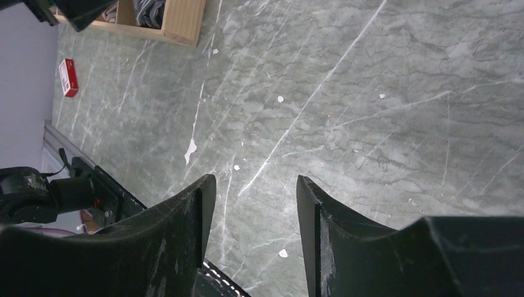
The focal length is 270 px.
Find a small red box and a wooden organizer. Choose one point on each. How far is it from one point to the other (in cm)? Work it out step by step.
Small red box: at (66, 68), depth ≈ 54.8 cm
Wooden organizer: at (179, 32), depth ≈ 31.4 cm
Gap in the image plane ≈ 31.3 cm
Depth gap = 54.8 - 31.4 = 23.4 cm
Straight-line distance = √(gap in the image plane² + depth gap²) = √(31.3² + 23.4²) = 39.1 cm
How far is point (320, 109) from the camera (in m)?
0.250
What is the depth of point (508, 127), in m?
0.175
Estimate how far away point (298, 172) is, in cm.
26.6
